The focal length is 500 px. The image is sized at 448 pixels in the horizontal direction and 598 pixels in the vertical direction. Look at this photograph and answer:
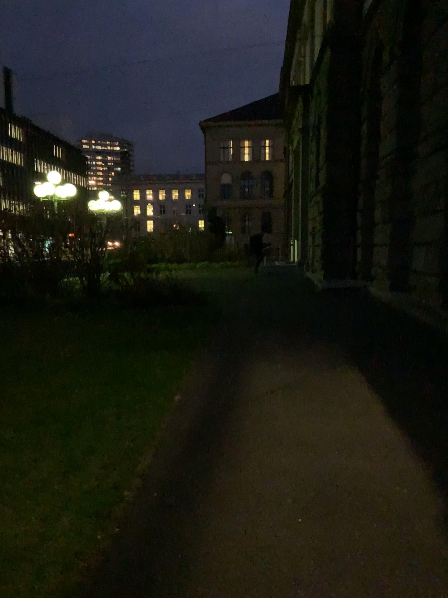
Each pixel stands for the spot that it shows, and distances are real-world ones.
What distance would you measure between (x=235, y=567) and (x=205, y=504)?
1.74 feet

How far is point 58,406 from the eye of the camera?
168 inches

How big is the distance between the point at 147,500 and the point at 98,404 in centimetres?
169

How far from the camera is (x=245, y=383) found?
495 centimetres

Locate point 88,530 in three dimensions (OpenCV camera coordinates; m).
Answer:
(-0.68, 1.21, 2.52)

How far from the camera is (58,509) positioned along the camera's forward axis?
2.70 meters

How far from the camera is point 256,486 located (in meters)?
2.95

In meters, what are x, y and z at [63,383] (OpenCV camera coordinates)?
(-1.58, 0.89, 4.88)

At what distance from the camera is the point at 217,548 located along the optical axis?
2.38 m

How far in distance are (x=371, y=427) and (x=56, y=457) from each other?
7.50 feet

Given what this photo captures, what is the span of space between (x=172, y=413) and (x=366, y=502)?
6.25 feet

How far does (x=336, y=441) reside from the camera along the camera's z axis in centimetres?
353

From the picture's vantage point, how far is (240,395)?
4.62 meters

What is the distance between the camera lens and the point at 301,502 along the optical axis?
276 cm

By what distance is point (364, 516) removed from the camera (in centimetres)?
260

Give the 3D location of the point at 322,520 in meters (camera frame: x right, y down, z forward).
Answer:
(0.51, 1.19, 2.57)
